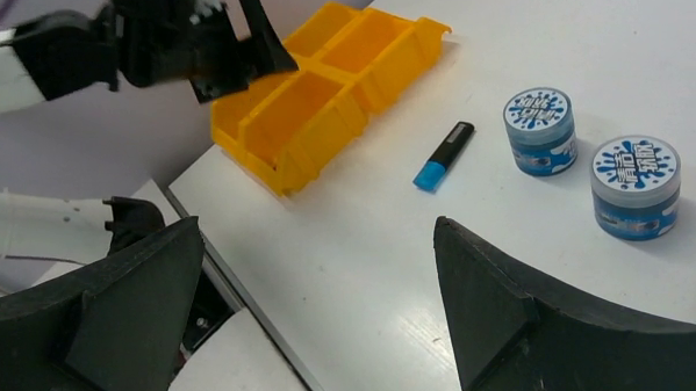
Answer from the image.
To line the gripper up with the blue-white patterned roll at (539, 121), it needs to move 20.4 centimeters right.
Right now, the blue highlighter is 41.8 centimeters from the gripper tips.
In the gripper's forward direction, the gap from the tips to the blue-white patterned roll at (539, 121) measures 24.1 centimeters.
